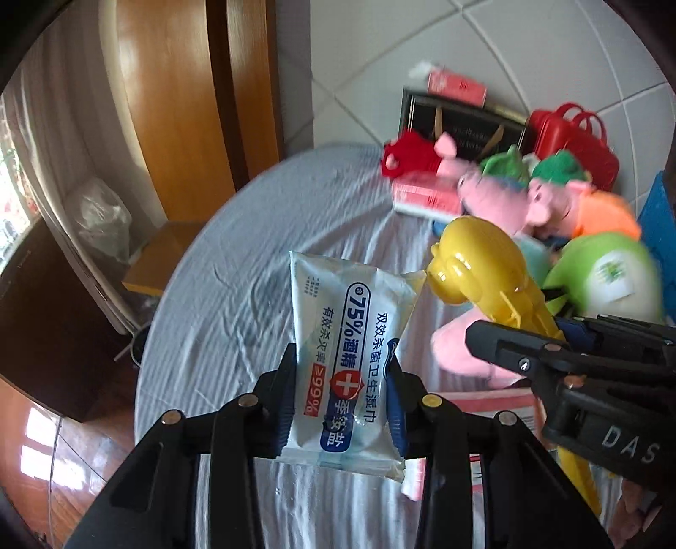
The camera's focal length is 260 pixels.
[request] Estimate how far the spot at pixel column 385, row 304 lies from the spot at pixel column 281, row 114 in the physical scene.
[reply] around 67.4 cm
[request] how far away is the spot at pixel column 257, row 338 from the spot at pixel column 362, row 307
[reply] around 17.8 cm
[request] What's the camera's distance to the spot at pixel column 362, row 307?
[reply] around 10.4 cm
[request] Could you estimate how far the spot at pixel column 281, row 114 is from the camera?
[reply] around 57.5 cm
